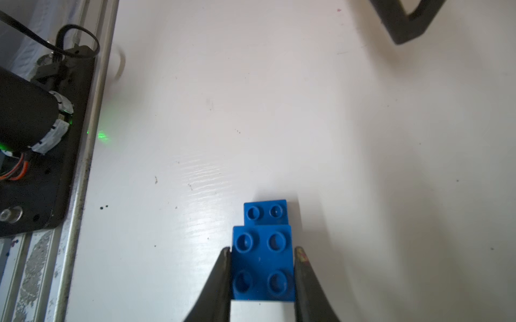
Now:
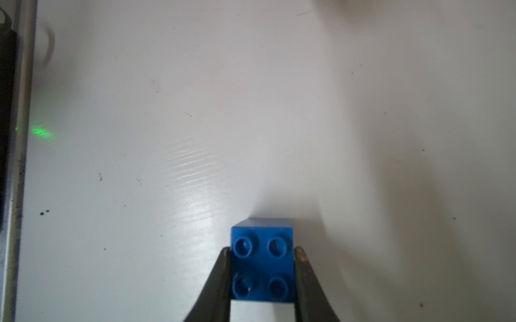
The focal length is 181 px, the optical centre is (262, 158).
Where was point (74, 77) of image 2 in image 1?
[139, 92]
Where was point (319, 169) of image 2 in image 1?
[357, 190]
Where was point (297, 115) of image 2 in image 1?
[337, 139]
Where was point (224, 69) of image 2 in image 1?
[271, 95]
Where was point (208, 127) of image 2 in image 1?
[254, 144]
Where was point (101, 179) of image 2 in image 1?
[155, 182]
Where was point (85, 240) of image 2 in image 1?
[136, 235]
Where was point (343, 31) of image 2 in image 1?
[379, 69]
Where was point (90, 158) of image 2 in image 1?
[147, 162]
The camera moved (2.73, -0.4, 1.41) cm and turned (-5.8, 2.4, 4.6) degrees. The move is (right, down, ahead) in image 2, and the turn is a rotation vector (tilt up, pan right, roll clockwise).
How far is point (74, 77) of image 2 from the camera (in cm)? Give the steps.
Same point in image 1: (139, 92)
Lens distortion: small, but non-square pixels can throw off triangulation
Estimated depth ≈ 16.1 cm
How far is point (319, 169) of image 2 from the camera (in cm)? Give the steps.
Same point in image 1: (357, 190)
Lens distortion: small
Corrected for the turn = (357, 190) rotated by (5.8, -2.4, -4.6) degrees = (348, 164)
Shift in x = 348 - 319 = 29 px
Pixels from centre = 348 - 262 = 86 px
Depth = (focal length · move right - pixels from centre · move ahead) / shift = (181 · 2.73 - 86 · 1.41) / 29 = (494.13 - 121.26) / 29 = 372.87 / 29 = 12.9 cm
